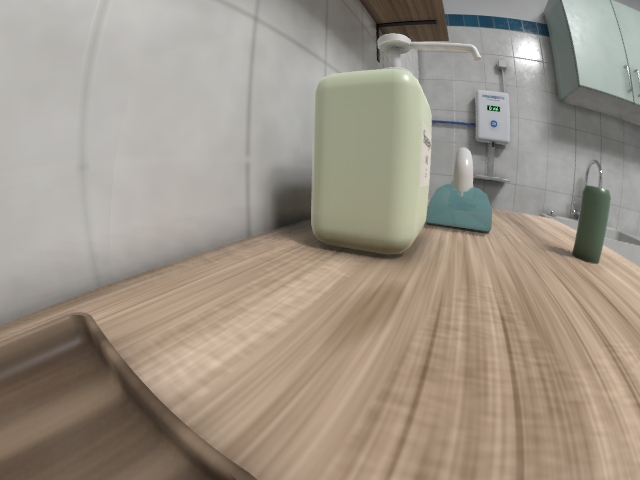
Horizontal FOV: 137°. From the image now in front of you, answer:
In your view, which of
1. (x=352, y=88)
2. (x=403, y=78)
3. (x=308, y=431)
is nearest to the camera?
(x=308, y=431)

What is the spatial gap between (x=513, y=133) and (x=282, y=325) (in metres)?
1.670

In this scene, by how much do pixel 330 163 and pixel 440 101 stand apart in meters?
1.492

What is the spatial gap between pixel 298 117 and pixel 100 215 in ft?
1.038

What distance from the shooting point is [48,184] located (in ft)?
0.394

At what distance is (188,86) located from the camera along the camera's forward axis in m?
0.214

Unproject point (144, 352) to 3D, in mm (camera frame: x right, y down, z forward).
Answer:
(-92, 59, 110)

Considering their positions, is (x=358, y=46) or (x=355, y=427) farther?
(x=358, y=46)

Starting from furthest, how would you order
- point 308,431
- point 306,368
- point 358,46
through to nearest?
point 358,46 → point 306,368 → point 308,431

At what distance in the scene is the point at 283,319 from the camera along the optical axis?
156 millimetres

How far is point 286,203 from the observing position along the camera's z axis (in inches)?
15.74

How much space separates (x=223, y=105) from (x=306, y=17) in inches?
10.30

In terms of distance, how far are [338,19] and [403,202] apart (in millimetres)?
481

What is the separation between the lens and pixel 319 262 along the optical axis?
0.255 metres

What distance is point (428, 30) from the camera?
0.619 m

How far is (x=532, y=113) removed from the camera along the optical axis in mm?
1080

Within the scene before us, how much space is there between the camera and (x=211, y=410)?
84mm

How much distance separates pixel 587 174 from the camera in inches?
36.75

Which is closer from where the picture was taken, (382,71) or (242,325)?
(242,325)

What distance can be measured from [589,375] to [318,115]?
31.5 cm

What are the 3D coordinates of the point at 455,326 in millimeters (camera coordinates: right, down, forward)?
(84, 54, 145)

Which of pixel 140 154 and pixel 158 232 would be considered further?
pixel 158 232

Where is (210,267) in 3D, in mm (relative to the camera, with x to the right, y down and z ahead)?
(-101, 25, 232)
